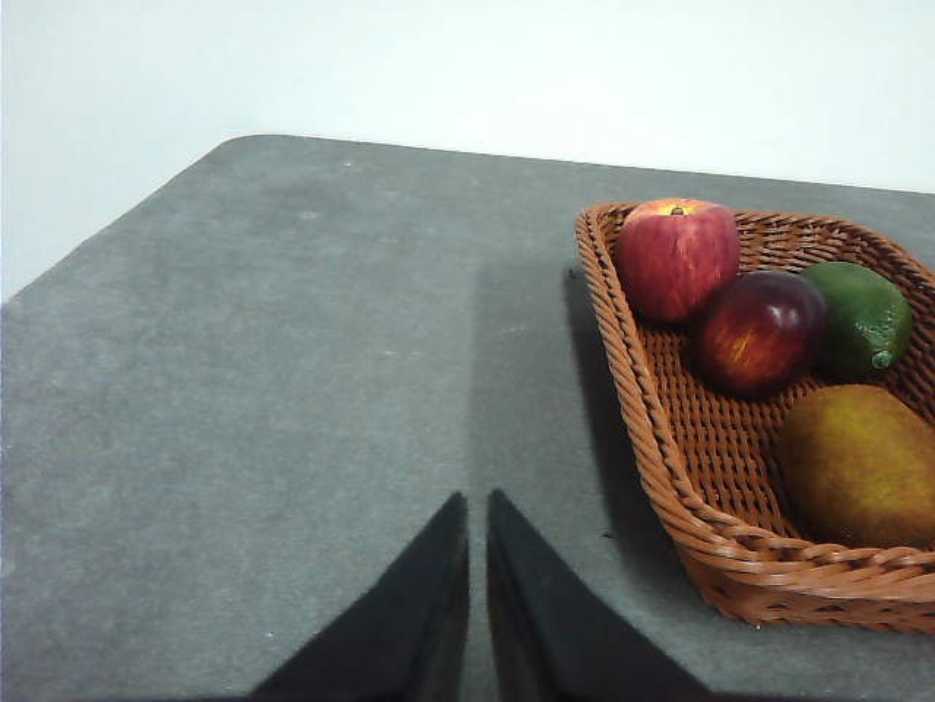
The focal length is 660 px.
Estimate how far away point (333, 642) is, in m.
0.08
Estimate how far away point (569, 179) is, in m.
0.67
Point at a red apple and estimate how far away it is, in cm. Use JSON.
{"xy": [675, 259], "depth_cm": 36.5}
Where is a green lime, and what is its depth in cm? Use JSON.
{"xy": [861, 316], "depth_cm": 33.8}
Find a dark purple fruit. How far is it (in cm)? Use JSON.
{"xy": [760, 331], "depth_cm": 31.8}
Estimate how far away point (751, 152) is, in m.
0.70
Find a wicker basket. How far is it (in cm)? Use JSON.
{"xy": [687, 484], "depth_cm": 21.1}
